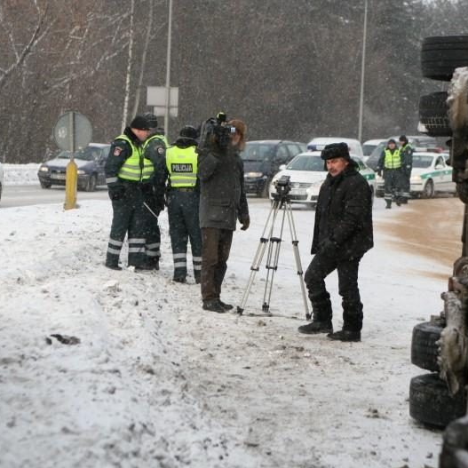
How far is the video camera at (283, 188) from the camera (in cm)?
1214.1
